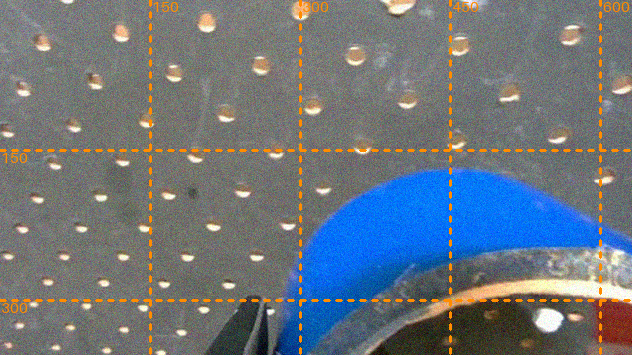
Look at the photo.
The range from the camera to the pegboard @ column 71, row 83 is 138 millimetres.
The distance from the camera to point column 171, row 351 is 188 millimetres.
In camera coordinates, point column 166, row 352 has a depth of 190 millimetres.
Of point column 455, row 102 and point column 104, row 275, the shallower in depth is point column 455, row 102.
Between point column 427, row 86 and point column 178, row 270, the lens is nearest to point column 427, row 86.
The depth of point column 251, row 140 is 142 millimetres.
